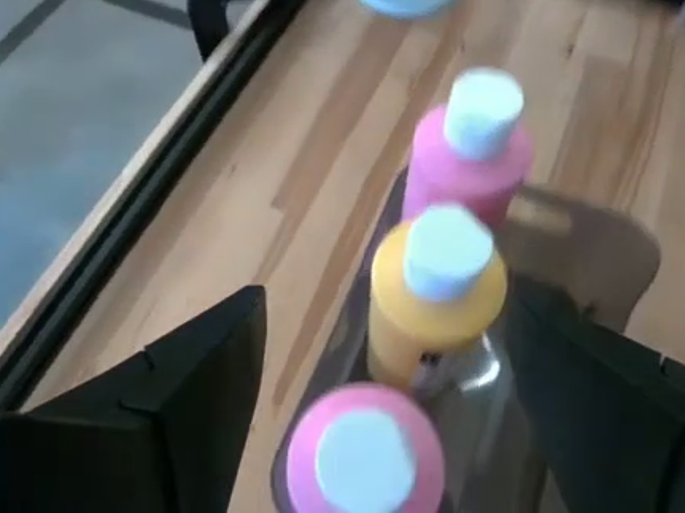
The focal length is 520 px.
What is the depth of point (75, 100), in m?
1.528
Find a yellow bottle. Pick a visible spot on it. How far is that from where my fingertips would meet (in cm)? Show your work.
Where the fingertips would meet: pixel (389, 321), depth ≈ 11.0 cm
Yellow bottle: pixel (436, 294), depth ≈ 17.7 cm
Forward = object depth - fingertip depth = 17.7 - 11.0 = 6.7 cm
Right of the fingertips ≈ 2.2 cm
Down from the fingertips ≈ 0.3 cm
Total distance = √(forward² + right² + down²) = √(6.7² + 2.2² + 0.3²) = 7.1 cm
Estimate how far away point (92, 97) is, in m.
1.528
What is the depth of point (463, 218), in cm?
17.0
